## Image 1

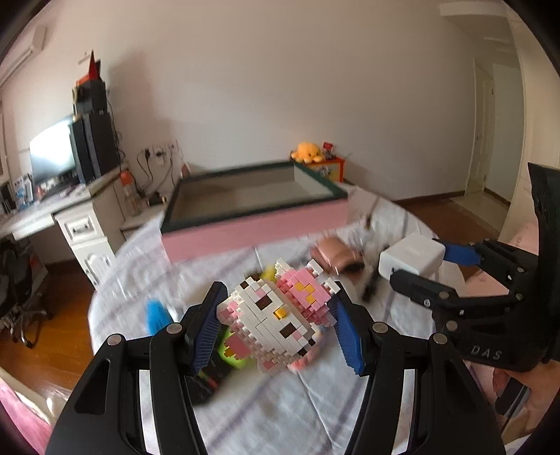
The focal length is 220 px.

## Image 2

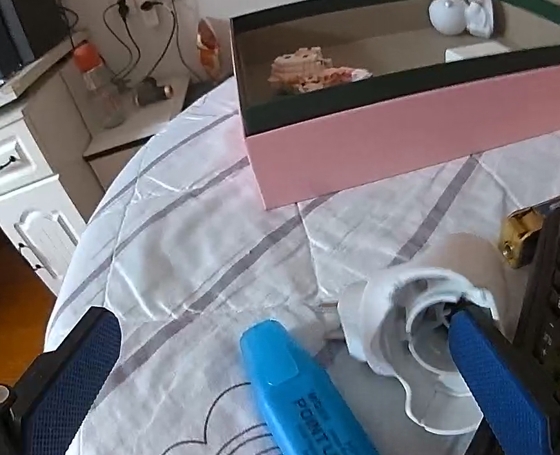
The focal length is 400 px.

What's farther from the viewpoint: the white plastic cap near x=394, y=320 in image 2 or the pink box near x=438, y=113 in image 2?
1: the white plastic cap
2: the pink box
2

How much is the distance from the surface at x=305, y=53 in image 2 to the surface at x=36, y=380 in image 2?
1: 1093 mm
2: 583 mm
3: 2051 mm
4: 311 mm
4

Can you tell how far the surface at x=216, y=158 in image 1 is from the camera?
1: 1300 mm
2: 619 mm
1

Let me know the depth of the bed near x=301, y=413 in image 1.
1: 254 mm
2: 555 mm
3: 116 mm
3

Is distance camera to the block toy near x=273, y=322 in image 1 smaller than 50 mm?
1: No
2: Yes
1

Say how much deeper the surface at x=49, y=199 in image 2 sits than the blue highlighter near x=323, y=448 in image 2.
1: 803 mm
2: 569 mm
1

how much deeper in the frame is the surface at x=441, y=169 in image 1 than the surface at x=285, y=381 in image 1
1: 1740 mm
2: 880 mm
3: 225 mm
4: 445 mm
1

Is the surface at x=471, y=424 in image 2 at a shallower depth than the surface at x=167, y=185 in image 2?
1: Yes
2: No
1

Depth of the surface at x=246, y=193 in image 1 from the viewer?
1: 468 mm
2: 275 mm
1

